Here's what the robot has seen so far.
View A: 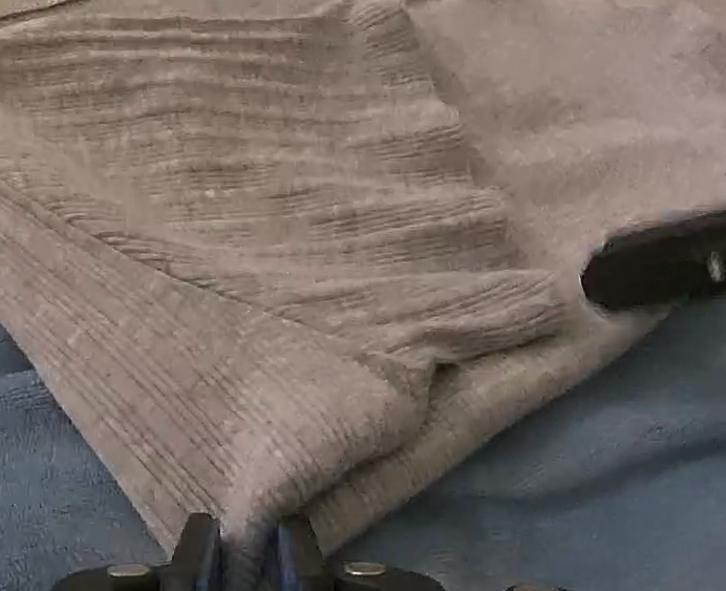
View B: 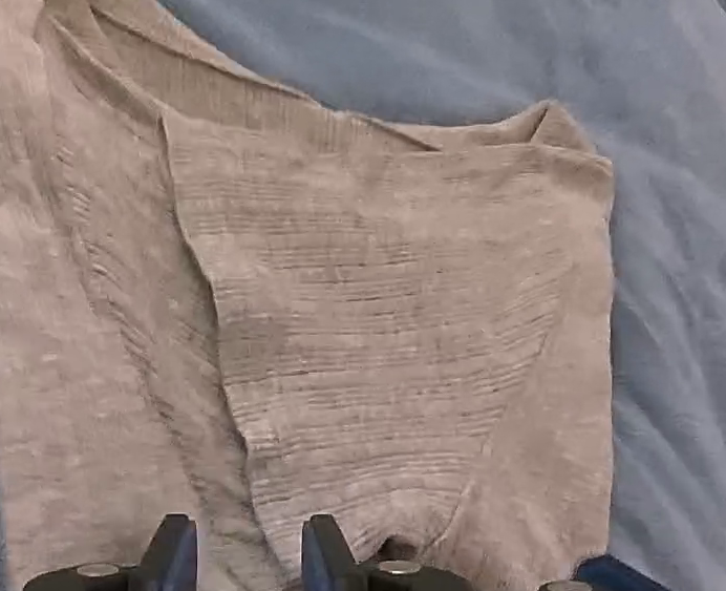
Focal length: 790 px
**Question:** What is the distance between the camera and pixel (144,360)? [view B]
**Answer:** 196 mm

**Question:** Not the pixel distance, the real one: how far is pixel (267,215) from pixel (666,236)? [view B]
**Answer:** 231 mm

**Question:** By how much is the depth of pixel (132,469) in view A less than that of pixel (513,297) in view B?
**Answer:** 125 mm

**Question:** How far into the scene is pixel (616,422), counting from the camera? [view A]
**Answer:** 208 mm

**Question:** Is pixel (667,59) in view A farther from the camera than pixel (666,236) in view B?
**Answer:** no

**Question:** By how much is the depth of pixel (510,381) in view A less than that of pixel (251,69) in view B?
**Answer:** 84 mm

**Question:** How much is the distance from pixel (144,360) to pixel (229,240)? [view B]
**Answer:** 49 mm

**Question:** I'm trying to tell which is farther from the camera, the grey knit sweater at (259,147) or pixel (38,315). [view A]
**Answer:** the grey knit sweater at (259,147)

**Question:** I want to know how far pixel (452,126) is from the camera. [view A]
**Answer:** 241 mm

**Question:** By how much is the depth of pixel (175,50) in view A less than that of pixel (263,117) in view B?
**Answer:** 43 mm

